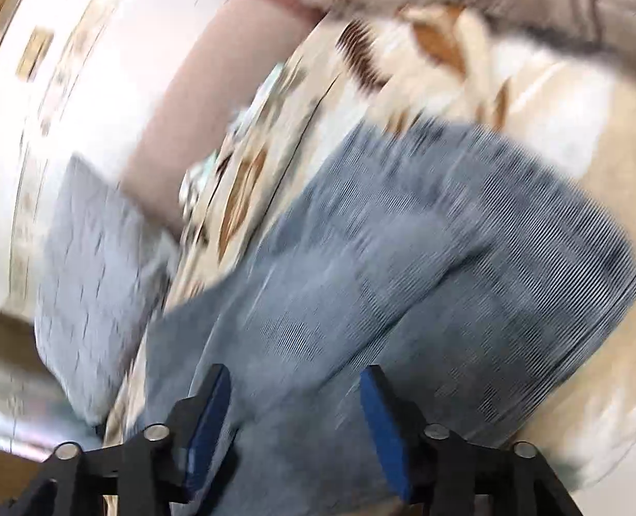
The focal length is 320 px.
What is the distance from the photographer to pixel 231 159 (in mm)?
529

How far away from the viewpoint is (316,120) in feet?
1.153

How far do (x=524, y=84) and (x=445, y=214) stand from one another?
0.109m

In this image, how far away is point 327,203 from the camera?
206mm

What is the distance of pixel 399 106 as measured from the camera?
23.1cm

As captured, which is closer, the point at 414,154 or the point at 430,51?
the point at 414,154

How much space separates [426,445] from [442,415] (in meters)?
0.052

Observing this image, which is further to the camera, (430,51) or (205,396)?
(430,51)

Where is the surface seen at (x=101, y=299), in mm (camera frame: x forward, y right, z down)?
(539, -440, 77)

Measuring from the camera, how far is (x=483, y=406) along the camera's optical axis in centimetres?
10.4

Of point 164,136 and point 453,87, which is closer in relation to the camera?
point 453,87

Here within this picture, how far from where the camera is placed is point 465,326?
11.9 cm

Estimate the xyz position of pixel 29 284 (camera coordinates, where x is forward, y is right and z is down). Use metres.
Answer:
(0.886, -1.144, 0.072)

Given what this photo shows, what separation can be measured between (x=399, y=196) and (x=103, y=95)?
947mm

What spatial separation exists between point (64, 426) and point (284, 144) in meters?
1.184

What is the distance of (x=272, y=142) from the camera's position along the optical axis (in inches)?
16.91

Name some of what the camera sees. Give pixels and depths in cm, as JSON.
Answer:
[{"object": "grey pillow", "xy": [94, 285], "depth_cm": 53.7}]

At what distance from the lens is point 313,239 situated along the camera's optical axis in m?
0.209
